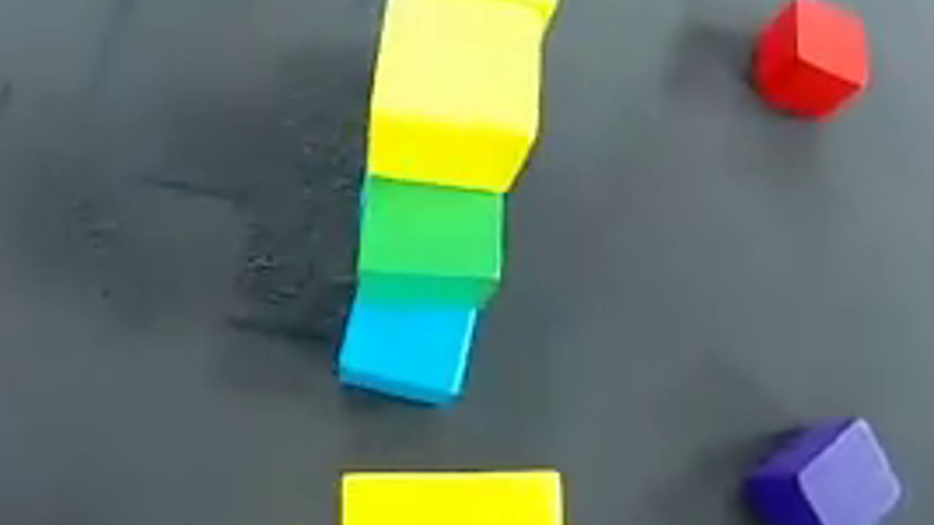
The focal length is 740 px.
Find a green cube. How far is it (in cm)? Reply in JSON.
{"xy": [428, 232], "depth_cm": 15.5}
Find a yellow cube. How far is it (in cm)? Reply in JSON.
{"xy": [460, 57], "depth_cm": 13.5}
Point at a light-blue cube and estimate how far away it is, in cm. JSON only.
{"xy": [404, 351], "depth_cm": 17.7}
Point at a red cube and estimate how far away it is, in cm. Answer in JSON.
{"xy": [809, 71], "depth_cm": 22.5}
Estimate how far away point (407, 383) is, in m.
0.177
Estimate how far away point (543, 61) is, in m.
0.241
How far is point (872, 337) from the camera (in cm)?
22.9
